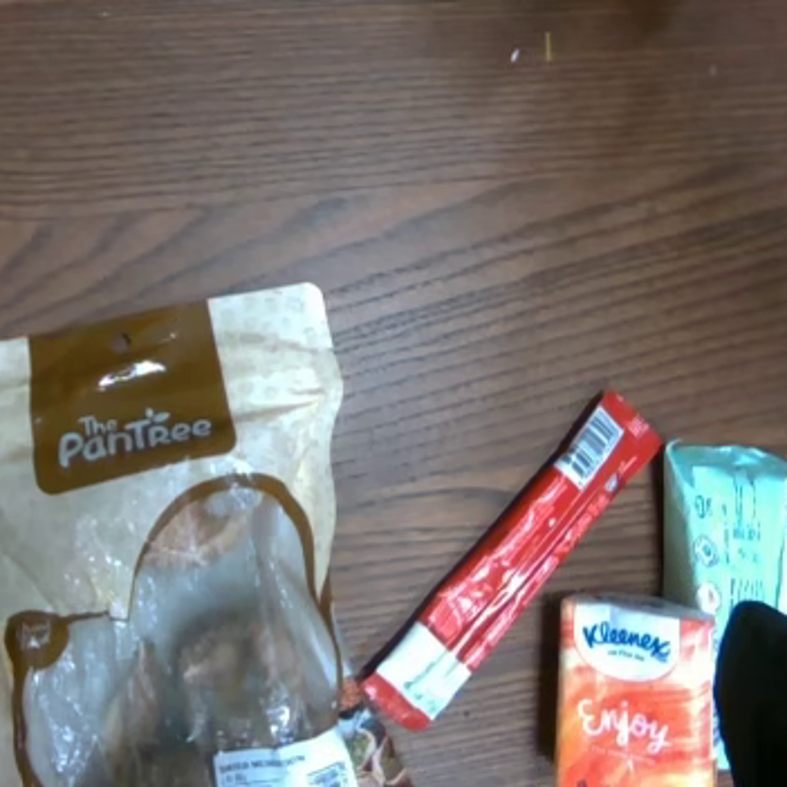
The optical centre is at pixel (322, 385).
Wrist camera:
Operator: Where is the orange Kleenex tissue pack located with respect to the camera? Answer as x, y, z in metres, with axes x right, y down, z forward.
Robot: 0.116, 0.108, 0.267
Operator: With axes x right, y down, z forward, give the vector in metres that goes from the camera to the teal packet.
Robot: 0.175, 0.054, 0.296
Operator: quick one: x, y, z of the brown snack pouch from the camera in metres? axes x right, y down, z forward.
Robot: -0.069, 0.025, 0.253
